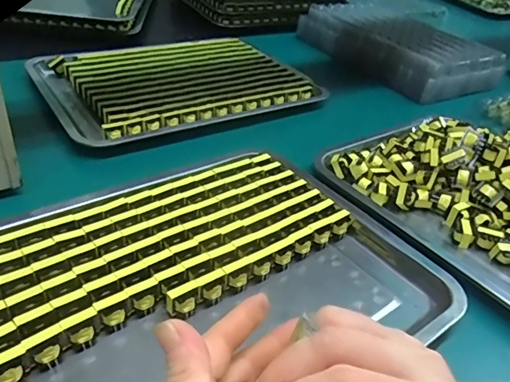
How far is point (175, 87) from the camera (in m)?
0.67
